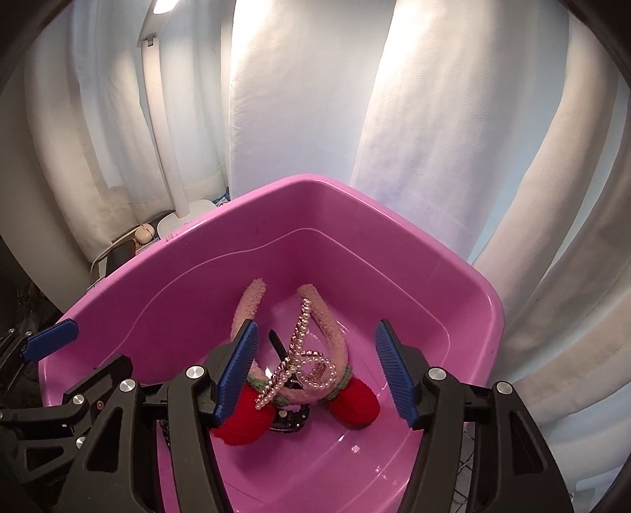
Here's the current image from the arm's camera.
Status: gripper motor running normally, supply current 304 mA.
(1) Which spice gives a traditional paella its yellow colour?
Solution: Saffron
(2) in the picture how much farther away the fuzzy pink headband at pixel column 335, row 336 is than the pink plastic tub at pixel column 394, row 220
(Unit: cm) Roughly is fine.
Solution: 9 cm.
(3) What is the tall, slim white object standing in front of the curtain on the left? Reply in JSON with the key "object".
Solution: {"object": "desk lamp"}
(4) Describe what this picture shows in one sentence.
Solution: A black robotic gripper with blue finger pads reaches into a pink plastic tub holding a fuzzy headband with red pom-poms and a beaded hair accessory, with pale curtains and a white lamp behind.
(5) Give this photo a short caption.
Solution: Gripper reaching for hair accessories
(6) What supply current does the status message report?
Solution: The reported supply current is 304 mA.
